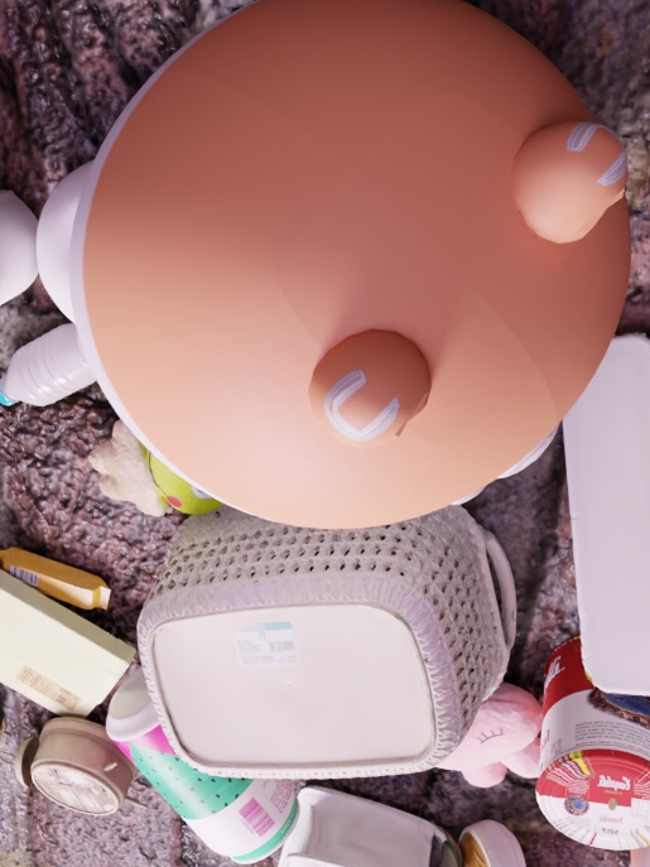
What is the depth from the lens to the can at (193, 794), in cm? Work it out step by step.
Edges: (108, 705), (286, 836)
Actual span across the view ≈ 17.7 cm
Span in the image = sqrt((286 - 108)^2 + (836 - 705)^2) = 221 px
Focal length ≈ 1160 px
Depth = focal length * actual span / span in the image = 1160 * 17.7 / 221 = 92.9 cm
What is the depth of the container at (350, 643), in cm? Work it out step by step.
Edges: (138, 640), (515, 640)
Actual span across the view ≈ 25.7 cm
Span in the image = 515 - 138 = 377 px
Depth = focal length * actual span / span in the image = 1160 * 25.7 / 377 = 79.1 cm
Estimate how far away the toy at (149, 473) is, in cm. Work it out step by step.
Edges: (114, 422), (218, 508)
Actual span across the view ≈ 9.4 cm
Span in the image = sqrt((218 - 114)^2 + (508 - 422)^2) = 135 px
Depth = focal length * actual span / span in the image = 1160 * 9.4 / 135 = 80.8 cm
